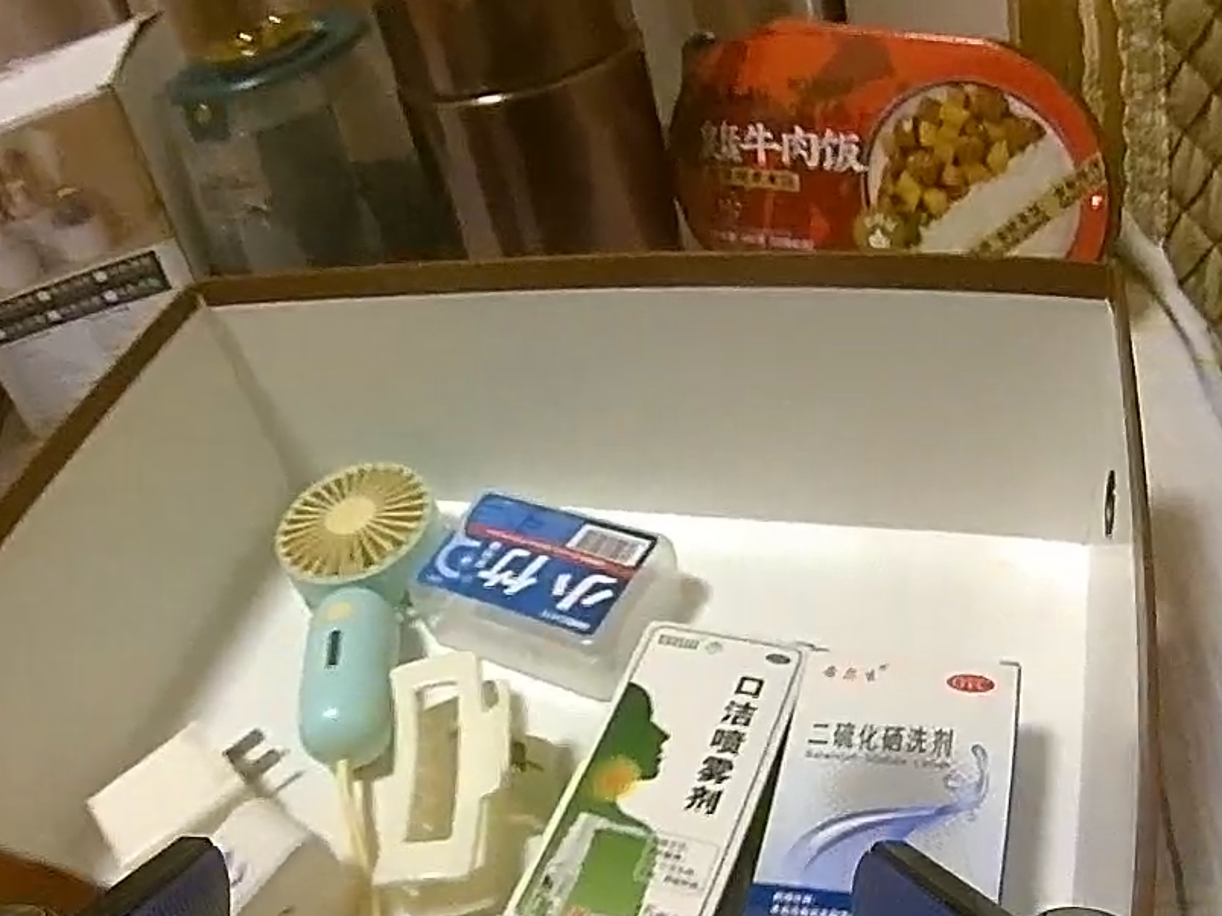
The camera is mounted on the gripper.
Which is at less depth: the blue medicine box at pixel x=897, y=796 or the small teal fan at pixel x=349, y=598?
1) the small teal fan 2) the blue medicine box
2
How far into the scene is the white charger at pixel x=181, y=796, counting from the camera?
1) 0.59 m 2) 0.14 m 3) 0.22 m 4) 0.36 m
4
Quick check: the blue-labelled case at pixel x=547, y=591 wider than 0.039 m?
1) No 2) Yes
2
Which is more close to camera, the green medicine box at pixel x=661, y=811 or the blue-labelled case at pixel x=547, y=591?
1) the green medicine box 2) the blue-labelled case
1
